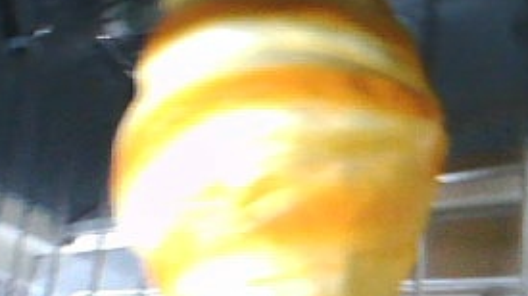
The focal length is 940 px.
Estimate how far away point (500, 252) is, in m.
0.236
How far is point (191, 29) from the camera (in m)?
0.215
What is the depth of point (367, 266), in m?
0.192
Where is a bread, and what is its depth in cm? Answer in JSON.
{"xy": [283, 143], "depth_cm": 18.9}
